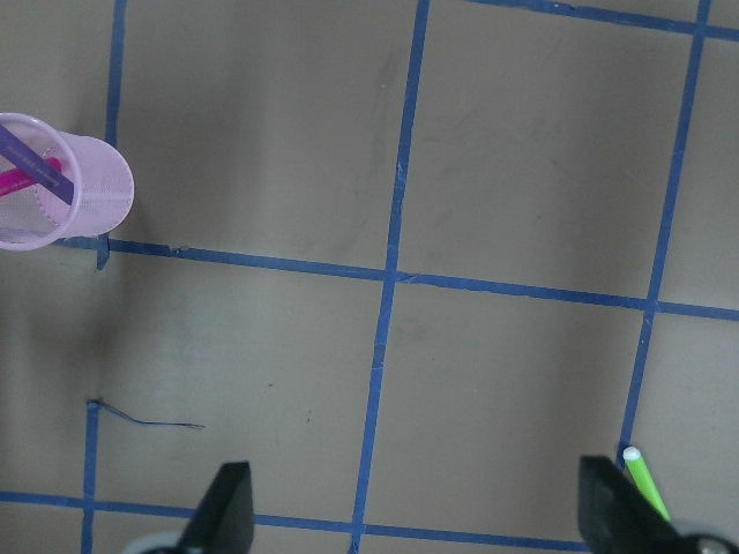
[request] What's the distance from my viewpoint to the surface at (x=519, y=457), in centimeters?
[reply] The depth is 50.1 centimeters.
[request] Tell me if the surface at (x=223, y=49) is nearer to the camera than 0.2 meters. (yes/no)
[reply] No
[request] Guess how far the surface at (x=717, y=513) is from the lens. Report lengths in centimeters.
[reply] 51.7 centimeters or so.
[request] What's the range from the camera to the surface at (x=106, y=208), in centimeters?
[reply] 40.3 centimeters.
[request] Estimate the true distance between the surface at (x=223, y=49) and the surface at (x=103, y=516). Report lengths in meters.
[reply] About 0.428 meters.
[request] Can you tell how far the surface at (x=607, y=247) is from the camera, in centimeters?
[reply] Somewhere near 47.6 centimeters.
